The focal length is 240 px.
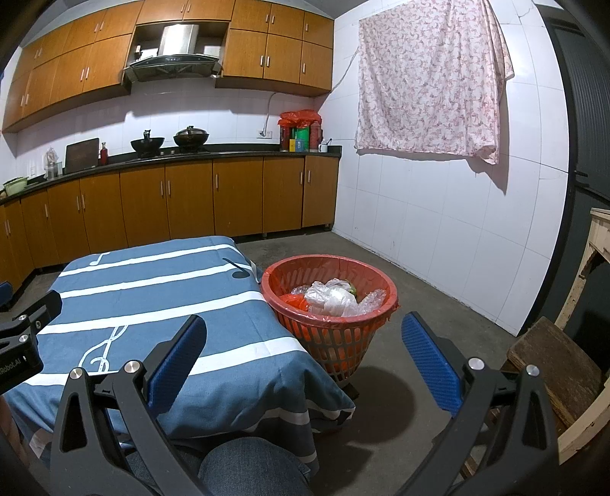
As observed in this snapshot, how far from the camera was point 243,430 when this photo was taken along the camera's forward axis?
0.789 ft

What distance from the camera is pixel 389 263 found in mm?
1745

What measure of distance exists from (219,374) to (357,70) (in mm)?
2308

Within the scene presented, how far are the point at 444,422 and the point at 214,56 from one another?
260.9cm

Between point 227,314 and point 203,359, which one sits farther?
point 227,314

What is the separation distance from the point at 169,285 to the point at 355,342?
1.256 feet

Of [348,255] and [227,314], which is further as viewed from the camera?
[348,255]

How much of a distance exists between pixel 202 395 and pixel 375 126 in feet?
6.22

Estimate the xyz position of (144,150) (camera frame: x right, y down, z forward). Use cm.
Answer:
(-129.5, -78.9, 144.7)

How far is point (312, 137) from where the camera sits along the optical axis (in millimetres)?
2208

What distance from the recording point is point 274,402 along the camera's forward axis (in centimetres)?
25.6

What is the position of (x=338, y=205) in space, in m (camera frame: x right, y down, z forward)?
(0.321, -0.413, 2.237)

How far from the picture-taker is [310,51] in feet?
5.64

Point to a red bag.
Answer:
[296, 301]

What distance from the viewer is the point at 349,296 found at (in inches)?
16.55

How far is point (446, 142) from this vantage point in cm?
111.2

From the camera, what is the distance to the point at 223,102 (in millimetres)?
1887
